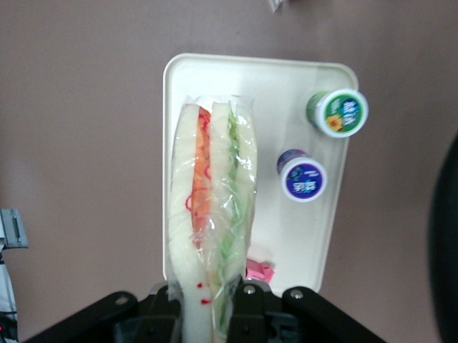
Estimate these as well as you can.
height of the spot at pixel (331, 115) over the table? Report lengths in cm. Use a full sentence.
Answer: Measured up from the table, the spot at pixel (331, 115) is at 8.5 centimeters.
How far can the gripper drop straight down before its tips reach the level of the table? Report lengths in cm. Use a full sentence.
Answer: The fingertips are 27.5 centimeters off the table.
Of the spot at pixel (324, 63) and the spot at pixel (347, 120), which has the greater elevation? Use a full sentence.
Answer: Of the spot at pixel (324, 63) and the spot at pixel (347, 120), the spot at pixel (347, 120) is higher.
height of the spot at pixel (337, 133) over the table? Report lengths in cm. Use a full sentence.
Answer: Relative to the table, the height of the spot at pixel (337, 133) is 8.5 centimeters.
